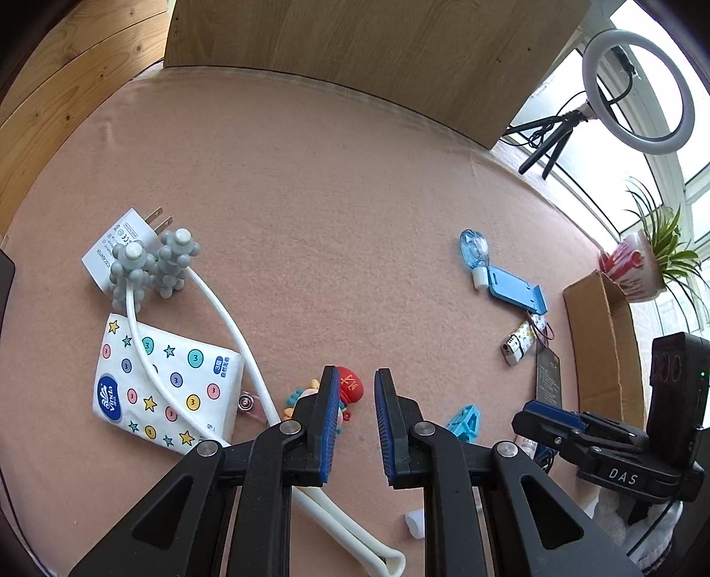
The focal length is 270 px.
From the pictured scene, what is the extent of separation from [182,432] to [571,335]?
0.394 metres

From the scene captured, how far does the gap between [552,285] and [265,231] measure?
336 millimetres

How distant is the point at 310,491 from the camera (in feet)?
0.342

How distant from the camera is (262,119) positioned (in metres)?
0.211

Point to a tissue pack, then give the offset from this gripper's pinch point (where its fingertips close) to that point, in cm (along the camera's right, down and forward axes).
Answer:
[163, 381], offset (-8.3, -0.1, -3.8)

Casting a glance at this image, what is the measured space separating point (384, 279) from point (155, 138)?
0.241 metres

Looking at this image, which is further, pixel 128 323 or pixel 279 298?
pixel 279 298

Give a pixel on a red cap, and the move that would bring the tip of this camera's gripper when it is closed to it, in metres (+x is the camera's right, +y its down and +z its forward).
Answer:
(349,385), offset (-0.004, 0.009, 0.009)

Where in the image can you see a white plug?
(119, 239)

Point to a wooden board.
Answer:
(355, 53)

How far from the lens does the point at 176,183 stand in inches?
6.17

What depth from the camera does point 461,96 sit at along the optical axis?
301 mm

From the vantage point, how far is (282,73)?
0.263 metres

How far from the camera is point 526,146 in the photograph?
1.547 feet

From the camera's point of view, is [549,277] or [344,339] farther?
[549,277]

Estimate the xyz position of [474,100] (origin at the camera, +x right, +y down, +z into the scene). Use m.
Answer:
(0.180, -0.309, 0.303)

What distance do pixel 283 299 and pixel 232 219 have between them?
68 mm

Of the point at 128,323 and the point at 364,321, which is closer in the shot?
the point at 128,323

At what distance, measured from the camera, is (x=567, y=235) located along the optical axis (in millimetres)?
386

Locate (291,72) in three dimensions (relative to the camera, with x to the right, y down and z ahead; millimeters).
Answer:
(-88, -313, 265)

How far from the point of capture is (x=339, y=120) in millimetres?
249
